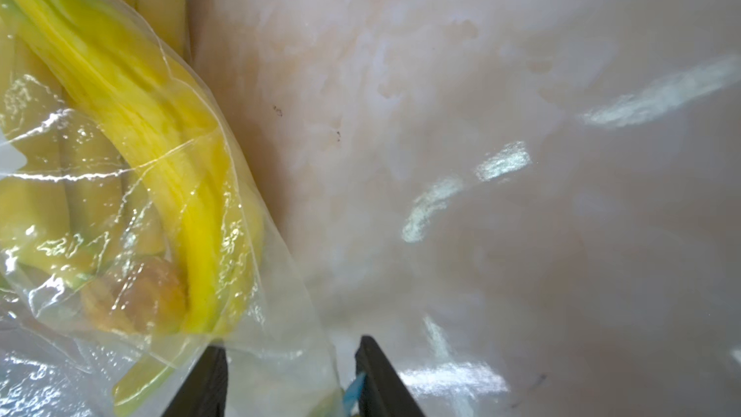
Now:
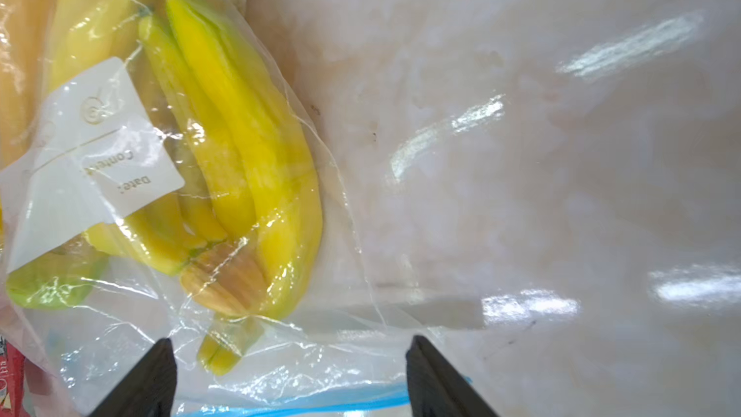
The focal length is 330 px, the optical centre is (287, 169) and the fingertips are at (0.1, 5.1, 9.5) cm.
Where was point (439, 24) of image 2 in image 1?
out of view
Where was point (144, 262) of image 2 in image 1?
[40, 269]
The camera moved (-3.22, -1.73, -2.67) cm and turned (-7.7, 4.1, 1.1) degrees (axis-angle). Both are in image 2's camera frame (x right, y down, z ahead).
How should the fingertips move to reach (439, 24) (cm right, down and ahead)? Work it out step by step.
Match in image 1: out of view, so can't triangulate
Estimated depth ≈ 14.2 cm
Right of the camera ≈ 6.5 cm
Down from the camera ≈ -5.8 cm
From the fingertips = (right, down, depth) − fingertips = (6.5, -5.8, 14.2) − (0.1, 5.1, 9.5) = (6.4, -10.9, 4.7) cm
Between the fingers? no
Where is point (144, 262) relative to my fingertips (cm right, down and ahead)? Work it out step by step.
Match in image 1: (40, 269)
Lens distortion: small
Corrected for the turn = (40, 269) rotated by (7.7, -4.1, -1.1) degrees = (12, 231)
Disparity in x = 12 − 144 = -132 px
Pixels from centre = 12 − 287 = -275 px
Depth = (focal length × move right − pixels from centre × move ahead) ÷ disparity = (330 × (-3.22) − (-275) × (-2.67)) ÷ (-132) = (-1062.6 − 734.25) ÷ (-132) = -1796.85 ÷ (-132) = 13.6 cm
Right of the camera ≈ -5.9 cm
Down from the camera ≈ 3.6 cm
From the fingertips = (right, down, depth) − fingertips = (-5.9, 3.6, 13.6) − (0.1, 5.1, 9.5) = (-6.0, -1.5, 4.1) cm
Between the fingers? no
